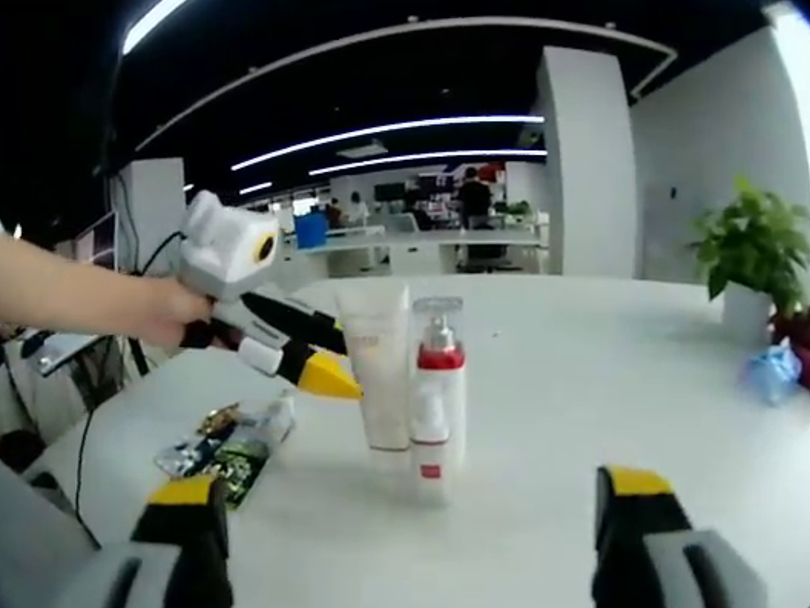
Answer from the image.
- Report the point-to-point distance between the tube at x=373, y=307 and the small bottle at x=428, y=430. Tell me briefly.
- About 10.0 cm, straight-line.
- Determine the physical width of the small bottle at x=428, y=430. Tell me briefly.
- About 2.8 cm, judging by the image.
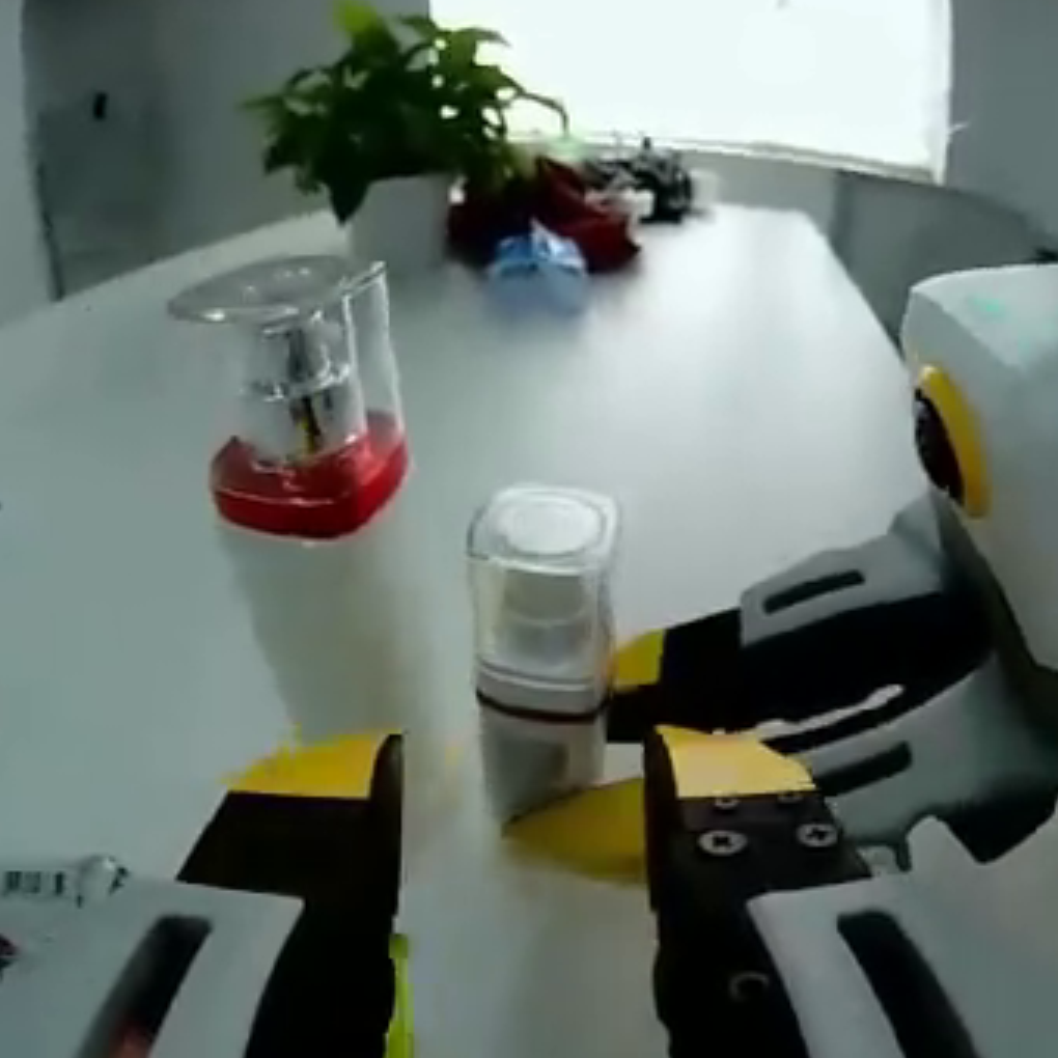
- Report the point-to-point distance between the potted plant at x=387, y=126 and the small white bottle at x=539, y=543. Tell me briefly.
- About 69.3 cm, straight-line.
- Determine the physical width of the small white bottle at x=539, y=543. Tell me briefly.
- About 2.7 cm, judging by the image.
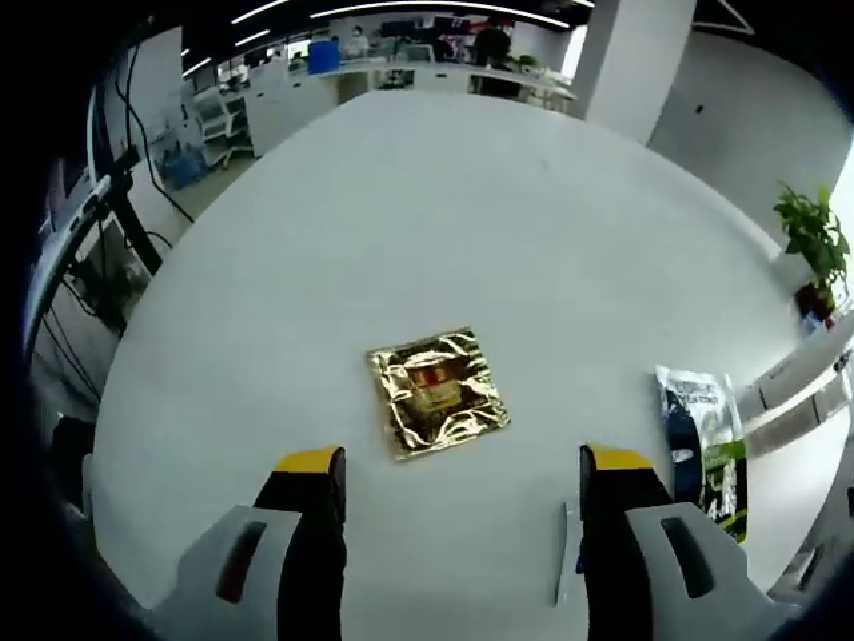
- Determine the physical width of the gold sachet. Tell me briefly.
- About 5.8 cm, judging by the image.
